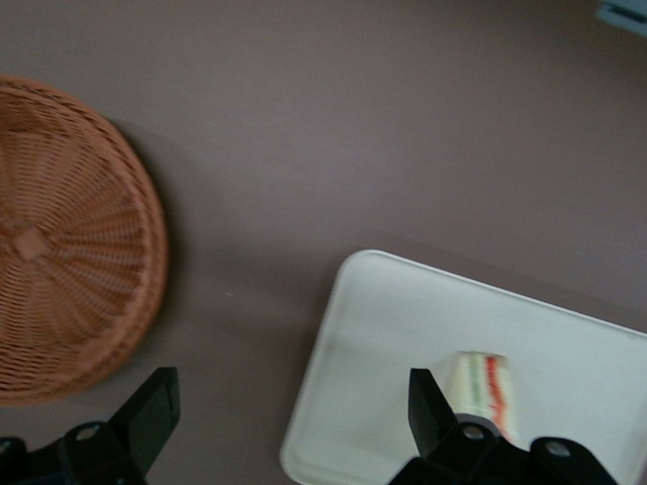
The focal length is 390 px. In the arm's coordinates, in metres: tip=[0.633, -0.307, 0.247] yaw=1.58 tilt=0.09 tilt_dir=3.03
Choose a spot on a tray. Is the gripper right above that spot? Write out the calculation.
Tray: at (404, 332)
Going straight down, the gripper lands at: (310, 280)
Error right in the image ≈ 0.097 m
Error up in the image ≈ -0.056 m
Image right, in the arm's axes = (cos(yaw), sin(yaw)) = (cos(1.58), sin(1.58)) = (-0.009, 1.000)
Image up, in the arm's axes = (-sin(yaw), cos(yaw)) = (-1.000, -0.009)
Move = error right × image right + error up × image up = 0.097 × (-0.009, 1.000) + (-0.056) × (-1.000, -0.009) = (0.055, 0.098) m
New position = tip + move = (0.633, -0.307) + (0.055, 0.098) = (0.688, -0.209) m
Length of the move = √(0.055² + 0.098²) = 0.112 m
Lined up (within 0.02 m)? 0.112 ≥ 0.02, so no
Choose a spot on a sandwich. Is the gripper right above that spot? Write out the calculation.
Sandwich: at (483, 389)
Going straight down, the gripper lands at: (310, 280)
Error right in the image ≈ 0.171 m
Error up in the image ≈ -0.106 m
Image right, in the arm's axes = (cos(yaw), sin(yaw)) = (cos(1.58), sin(1.58)) = (-0.009, 1.000)
Image up, in the arm's axes = (-sin(yaw), cos(yaw)) = (-1.000, -0.009)
Move = error right × image right + error up × image up = 0.171 × (-0.009, 1.000) + (-0.106) × (-1.000, -0.009) = (0.104, 0.172) m
New position = tip + move = (0.633, -0.307) + (0.104, 0.172) = (0.737, -0.135) m
Length of the move = √(0.104² + 0.172²) = 0.201 m
Lined up (within 0.02 m)? 0.201 ≥ 0.02, so no
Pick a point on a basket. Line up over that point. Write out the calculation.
Basket: at (61, 243)
Going straight down, the gripper lands at: (310, 280)
Error right in the image ≈ -0.244 m
Error up in the image ≈ 0.042 m
Image right, in the arm's axes = (cos(yaw), sin(yaw)) = (cos(1.58), sin(1.58)) = (-0.009, 1.000)
Image up, in the arm's axes = (-sin(yaw), cos(yaw)) = (-1.000, -0.009)
Move = error right × image right + error up × image up = -0.244 × (-0.009, 1.000) + 0.042 × (-1.000, -0.009) = (-0.040, -0.244) m
New position = tip + move = (0.633, -0.307) + (-0.040, -0.244) = (0.593, -0.551) m
Length of the move = √((-0.040)² + (-0.244)²) = 0.247 m
Lined up before moving (within 0.02 m)? 0.247 ≥ 0.02, so no
